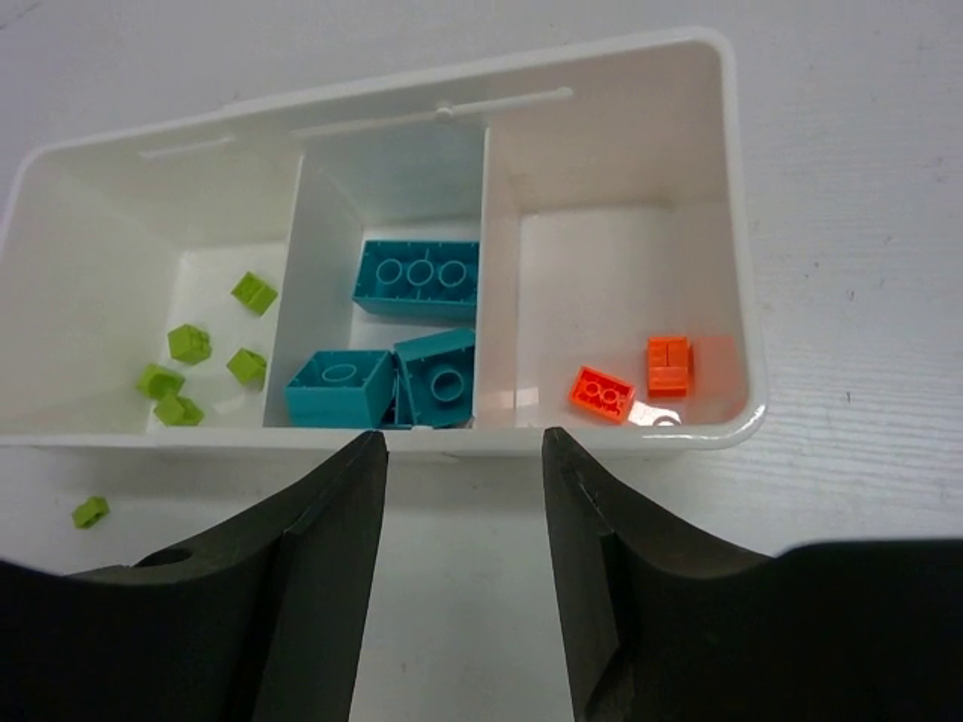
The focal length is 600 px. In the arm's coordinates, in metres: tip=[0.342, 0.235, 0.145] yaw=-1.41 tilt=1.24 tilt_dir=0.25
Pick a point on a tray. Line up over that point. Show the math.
Tray: pixel (602, 143)
Going straight down, the gripper lands at: (493, 462)
Offset right in the image ~ 0.039 m
Offset up in the image ~ 0.135 m
Image right, in the arm's axes = (cos(yaw), sin(yaw)) = (cos(-1.41), sin(-1.41)) = (0.160, -0.987)
Image up, in the arm's axes = (-sin(yaw), cos(yaw)) = (0.987, 0.160)
Move = offset right * image right + offset up * image up = 0.039 * (0.160, -0.987) + 0.135 * (0.987, 0.160) = (0.139, -0.017) m
Target = tip + move = (0.342, 0.235) + (0.139, -0.017) = (0.481, 0.218) m
Distance to move = sqrt(0.139**2 + (-0.017)**2) = 0.140 m
Lined up to begin with (within 0.02 m)? 0.140 >= 0.02, so no
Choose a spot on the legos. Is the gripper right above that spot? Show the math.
Legos: pixel (419, 279)
Going straight down, the gripper lands at: (493, 462)
Offset right in the image ~ -0.052 m
Offset up in the image ~ 0.102 m
Image right, in the arm's axes = (cos(yaw), sin(yaw)) = (cos(-1.41), sin(-1.41)) = (0.160, -0.987)
Image up, in the arm's axes = (-sin(yaw), cos(yaw)) = (0.987, 0.160)
Move = offset right * image right + offset up * image up = -0.052 * (0.160, -0.987) + 0.102 * (0.987, 0.160) = (0.092, 0.068) m
Target = tip + move = (0.342, 0.235) + (0.092, 0.068) = (0.434, 0.303) m
Distance to move = sqrt(0.092**2 + 0.068**2) = 0.114 m
Lined up (within 0.02 m)? 0.114 >= 0.02, so no
